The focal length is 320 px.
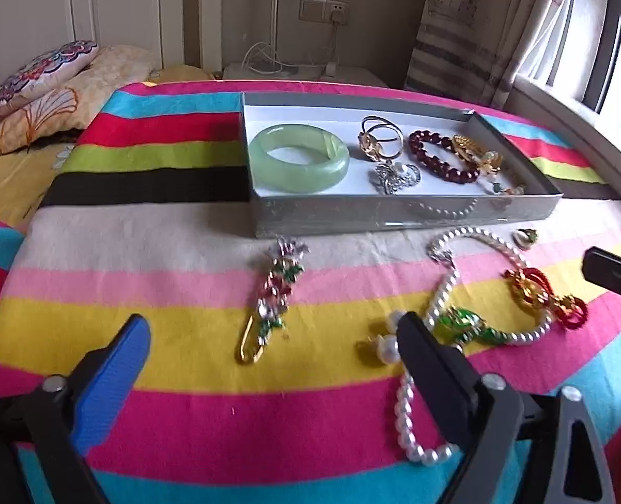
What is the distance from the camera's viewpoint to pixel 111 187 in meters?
0.210

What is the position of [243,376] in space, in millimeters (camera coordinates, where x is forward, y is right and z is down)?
(136, -30, 58)

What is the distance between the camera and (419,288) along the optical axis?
0.604ft

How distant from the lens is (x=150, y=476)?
0.317 ft

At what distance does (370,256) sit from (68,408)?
0.573ft

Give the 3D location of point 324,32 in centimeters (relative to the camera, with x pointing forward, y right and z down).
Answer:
(91.1, 7.1, -75.3)

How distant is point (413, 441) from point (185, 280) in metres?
0.143

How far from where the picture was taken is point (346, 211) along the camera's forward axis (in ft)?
0.622

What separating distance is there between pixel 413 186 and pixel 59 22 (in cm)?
120.8

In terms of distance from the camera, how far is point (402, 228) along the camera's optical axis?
0.708 ft

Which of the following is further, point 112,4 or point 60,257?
point 112,4

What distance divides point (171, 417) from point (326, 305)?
0.096 meters

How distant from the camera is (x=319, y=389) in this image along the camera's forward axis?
5.41 inches

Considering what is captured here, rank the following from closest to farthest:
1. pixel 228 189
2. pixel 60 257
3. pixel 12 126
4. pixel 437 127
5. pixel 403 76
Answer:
pixel 60 257 < pixel 228 189 < pixel 437 127 < pixel 12 126 < pixel 403 76

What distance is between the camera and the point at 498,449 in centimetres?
5.1

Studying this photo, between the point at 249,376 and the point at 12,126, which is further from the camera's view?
the point at 12,126

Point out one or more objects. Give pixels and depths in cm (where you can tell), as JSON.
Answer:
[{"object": "long jewelled brooch", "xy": [280, 294], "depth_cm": 16.3}, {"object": "window sill", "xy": [585, 132]}, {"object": "pearl necklace", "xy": [440, 299]}, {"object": "green pendant", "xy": [461, 319], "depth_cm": 15.8}]

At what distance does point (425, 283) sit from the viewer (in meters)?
0.187
